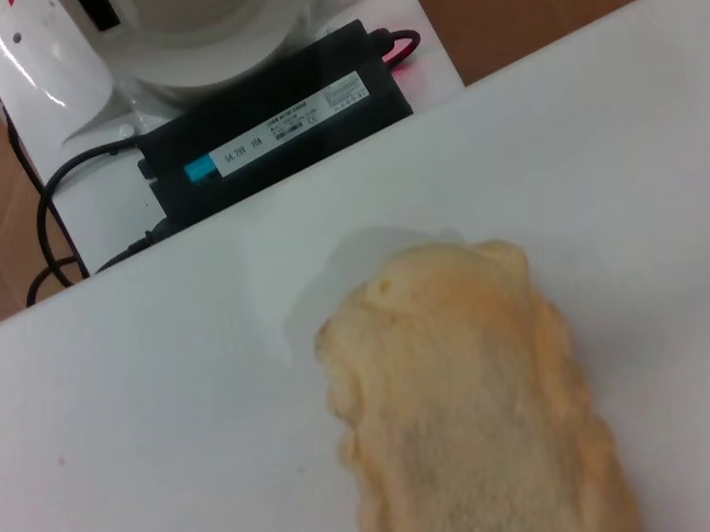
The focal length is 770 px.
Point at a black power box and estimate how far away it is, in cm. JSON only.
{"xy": [332, 94], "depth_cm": 65.9}
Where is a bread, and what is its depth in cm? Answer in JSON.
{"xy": [476, 447], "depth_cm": 17.0}
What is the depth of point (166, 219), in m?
0.668
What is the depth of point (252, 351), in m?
0.210
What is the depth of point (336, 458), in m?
0.205
